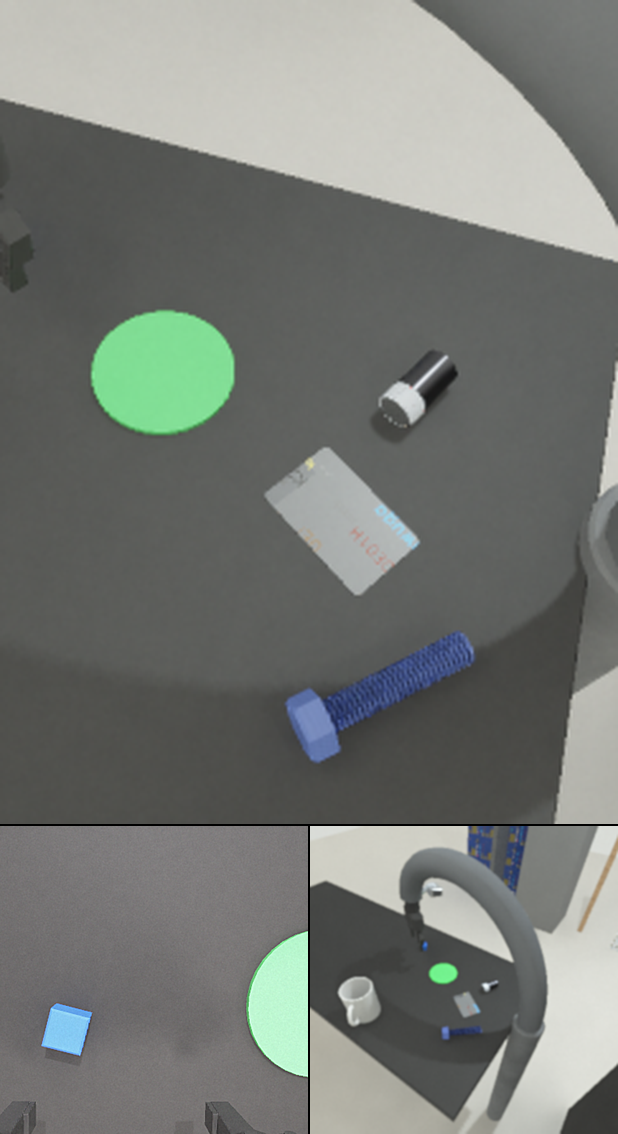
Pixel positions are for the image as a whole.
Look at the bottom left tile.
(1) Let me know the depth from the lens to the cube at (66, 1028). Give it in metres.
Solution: 0.202m
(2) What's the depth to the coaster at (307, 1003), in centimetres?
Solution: 23.4cm
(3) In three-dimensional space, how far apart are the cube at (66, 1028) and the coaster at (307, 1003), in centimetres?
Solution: 14.8cm
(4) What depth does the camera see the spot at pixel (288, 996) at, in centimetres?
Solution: 23.3cm
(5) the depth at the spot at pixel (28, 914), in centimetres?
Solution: 21.7cm
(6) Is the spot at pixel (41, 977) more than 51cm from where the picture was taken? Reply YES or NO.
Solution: NO
